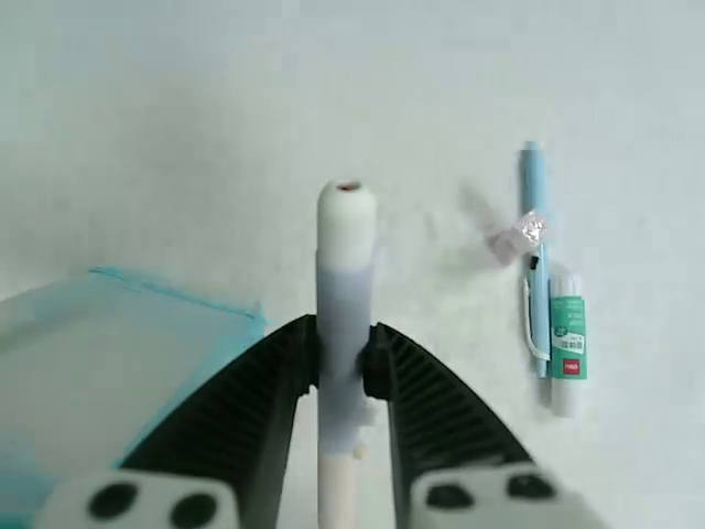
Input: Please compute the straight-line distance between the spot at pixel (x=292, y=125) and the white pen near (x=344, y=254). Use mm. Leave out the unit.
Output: 240
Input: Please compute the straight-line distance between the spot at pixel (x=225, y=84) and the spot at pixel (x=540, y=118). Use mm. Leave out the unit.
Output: 218
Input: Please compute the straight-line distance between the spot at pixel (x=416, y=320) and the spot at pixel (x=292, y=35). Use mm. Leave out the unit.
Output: 218
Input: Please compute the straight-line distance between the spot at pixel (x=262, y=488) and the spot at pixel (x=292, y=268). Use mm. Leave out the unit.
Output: 244
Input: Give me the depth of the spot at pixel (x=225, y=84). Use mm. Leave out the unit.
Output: 351
